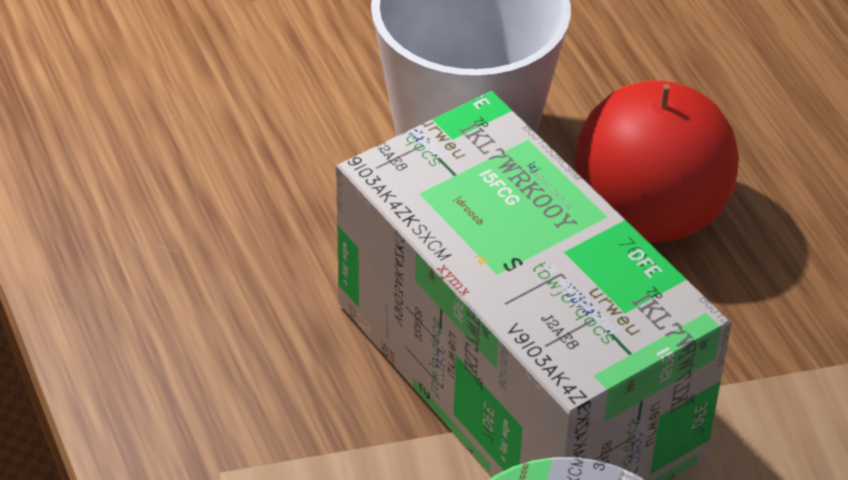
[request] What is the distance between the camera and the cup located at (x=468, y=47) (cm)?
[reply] ~86.5cm
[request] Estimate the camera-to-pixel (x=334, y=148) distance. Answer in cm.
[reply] ~86.8cm
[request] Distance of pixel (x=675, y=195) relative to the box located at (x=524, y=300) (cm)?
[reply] ~10.8cm
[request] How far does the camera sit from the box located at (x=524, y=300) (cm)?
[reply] ~71.6cm
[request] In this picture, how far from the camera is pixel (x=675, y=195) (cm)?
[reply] ~79.9cm
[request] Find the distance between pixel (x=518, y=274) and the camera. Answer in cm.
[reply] ~72.4cm
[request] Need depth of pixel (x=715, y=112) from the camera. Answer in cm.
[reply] ~81.3cm
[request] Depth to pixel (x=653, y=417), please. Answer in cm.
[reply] ~72.2cm
